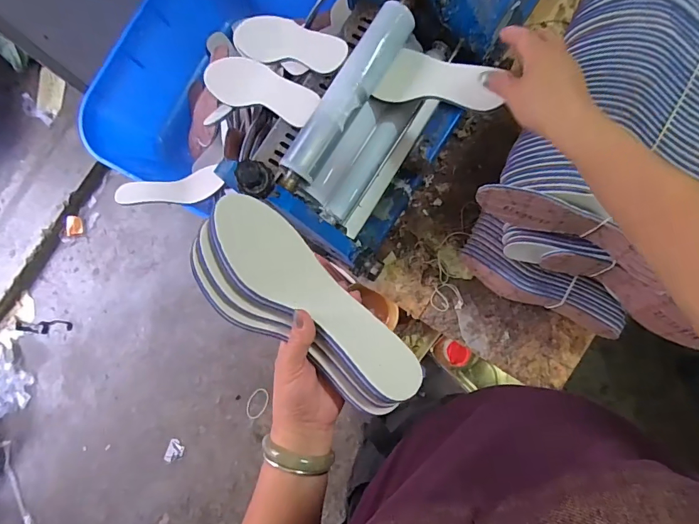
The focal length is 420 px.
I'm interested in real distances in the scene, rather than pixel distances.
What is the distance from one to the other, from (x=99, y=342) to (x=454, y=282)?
137.6 centimetres

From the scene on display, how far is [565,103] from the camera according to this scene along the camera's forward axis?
36.1 centimetres

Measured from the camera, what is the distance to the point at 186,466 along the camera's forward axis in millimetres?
1399

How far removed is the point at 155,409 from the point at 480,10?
1465 mm

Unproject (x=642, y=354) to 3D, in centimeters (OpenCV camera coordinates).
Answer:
(83.2, 26.3, 116.8)

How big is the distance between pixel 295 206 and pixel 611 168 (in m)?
0.312

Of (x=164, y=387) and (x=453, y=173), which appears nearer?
(x=453, y=173)

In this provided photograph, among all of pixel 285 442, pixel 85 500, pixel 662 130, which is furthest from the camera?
pixel 85 500

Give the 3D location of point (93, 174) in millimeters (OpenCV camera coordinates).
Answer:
(-970, -331, 1589)

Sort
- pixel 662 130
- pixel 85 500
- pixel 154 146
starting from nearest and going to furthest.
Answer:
pixel 662 130 < pixel 154 146 < pixel 85 500

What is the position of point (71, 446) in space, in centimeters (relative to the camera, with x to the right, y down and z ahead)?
(-96.4, 64.2, 142.6)

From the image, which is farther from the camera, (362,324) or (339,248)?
(339,248)

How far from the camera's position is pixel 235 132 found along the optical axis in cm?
74.8

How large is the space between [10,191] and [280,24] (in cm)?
150.5

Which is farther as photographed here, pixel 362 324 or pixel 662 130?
pixel 662 130

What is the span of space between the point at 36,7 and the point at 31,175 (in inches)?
30.11

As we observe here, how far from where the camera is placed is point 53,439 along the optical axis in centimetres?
144.7

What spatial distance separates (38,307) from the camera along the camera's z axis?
1.517m

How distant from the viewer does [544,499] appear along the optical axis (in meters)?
0.192

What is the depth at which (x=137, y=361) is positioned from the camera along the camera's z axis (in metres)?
1.457

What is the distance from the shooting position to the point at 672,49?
0.482 metres

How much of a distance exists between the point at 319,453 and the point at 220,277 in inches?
7.36

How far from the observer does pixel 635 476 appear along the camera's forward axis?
0.182m
